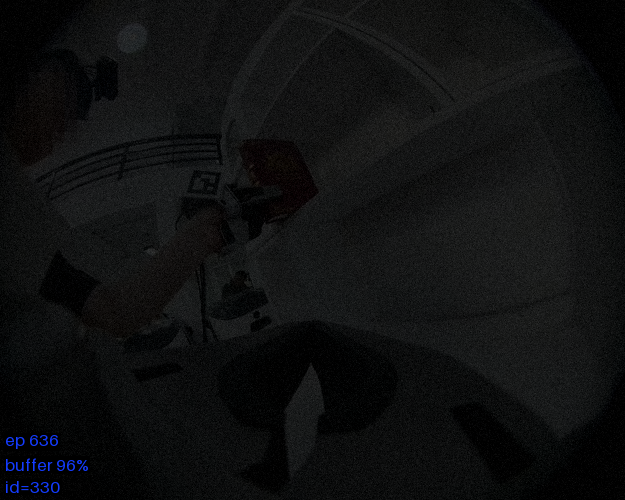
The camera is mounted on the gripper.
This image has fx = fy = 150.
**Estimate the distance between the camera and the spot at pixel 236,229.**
Approximately 24.5 cm.

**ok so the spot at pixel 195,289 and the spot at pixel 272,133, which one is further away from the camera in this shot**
The spot at pixel 195,289.

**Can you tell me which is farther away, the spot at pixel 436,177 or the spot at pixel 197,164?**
The spot at pixel 197,164.

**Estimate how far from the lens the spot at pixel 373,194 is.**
Approximately 36.0 cm.

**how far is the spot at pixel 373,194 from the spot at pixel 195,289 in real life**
Approximately 183.3 cm.

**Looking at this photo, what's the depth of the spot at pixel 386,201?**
Approximately 42.5 cm.

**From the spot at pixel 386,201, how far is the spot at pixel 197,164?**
Approximately 276.7 cm.

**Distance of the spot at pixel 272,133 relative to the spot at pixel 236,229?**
Approximately 37.0 cm.

